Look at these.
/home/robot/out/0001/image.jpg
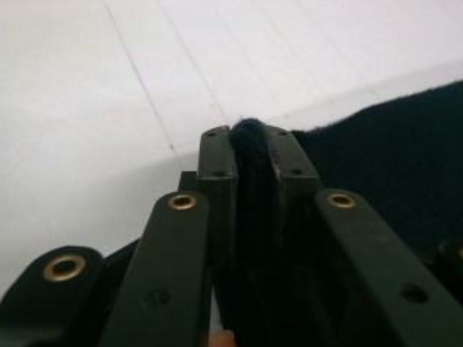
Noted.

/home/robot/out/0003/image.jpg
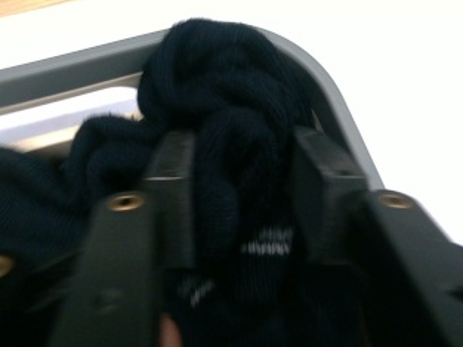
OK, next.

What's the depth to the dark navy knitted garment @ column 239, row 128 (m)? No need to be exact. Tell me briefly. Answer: Roughly 0.11 m.
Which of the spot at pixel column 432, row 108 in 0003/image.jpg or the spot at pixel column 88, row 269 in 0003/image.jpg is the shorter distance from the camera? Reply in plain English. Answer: The spot at pixel column 88, row 269 in 0003/image.jpg, by the look of it.
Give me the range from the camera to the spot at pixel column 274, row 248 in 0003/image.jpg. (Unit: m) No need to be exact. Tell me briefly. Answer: 0.10 m or so.
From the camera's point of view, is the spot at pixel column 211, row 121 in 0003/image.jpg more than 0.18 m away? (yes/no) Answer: No.
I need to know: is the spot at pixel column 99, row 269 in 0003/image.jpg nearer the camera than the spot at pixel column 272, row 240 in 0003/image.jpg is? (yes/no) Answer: Yes.
